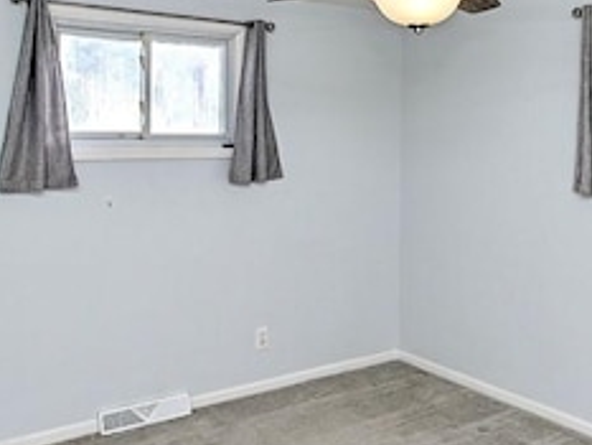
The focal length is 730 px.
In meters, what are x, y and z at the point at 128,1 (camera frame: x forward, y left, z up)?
(3.77, 0.83, 1.13)

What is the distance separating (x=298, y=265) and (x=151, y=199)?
39.1 inches

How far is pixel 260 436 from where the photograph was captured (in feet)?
12.5

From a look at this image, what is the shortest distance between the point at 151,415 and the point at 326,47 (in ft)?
7.44

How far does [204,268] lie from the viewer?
4188 mm

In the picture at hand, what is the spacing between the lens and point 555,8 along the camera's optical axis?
11.7ft

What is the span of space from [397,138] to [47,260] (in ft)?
7.18

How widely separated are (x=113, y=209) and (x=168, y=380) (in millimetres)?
972

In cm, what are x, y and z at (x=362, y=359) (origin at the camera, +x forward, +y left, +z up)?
(476, -45, -86)

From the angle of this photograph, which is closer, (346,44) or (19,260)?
(19,260)

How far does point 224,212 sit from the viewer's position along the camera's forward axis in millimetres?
4205

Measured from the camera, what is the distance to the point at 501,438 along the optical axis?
143 inches

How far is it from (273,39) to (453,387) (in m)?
2.30

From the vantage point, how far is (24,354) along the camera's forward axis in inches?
148

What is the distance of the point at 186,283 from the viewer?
13.6 feet

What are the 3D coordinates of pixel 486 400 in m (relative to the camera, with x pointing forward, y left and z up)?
(4.14, -1.10, -0.99)

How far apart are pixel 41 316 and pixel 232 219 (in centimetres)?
107

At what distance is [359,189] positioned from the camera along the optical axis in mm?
4616

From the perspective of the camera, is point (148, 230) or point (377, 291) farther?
point (377, 291)

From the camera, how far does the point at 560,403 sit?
149 inches

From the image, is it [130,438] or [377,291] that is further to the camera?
[377,291]
